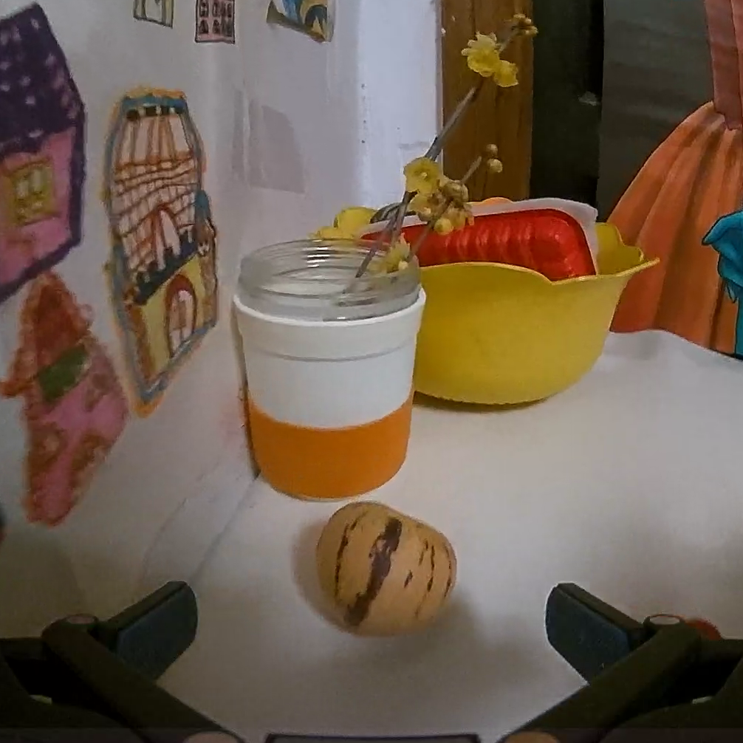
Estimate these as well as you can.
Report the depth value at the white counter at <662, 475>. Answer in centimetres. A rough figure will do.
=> 28
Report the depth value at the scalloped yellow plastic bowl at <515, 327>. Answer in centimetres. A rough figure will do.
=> 27
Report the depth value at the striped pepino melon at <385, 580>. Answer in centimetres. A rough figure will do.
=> 17
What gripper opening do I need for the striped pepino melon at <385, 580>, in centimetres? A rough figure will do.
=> 5
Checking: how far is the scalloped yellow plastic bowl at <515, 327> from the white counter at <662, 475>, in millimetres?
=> 118
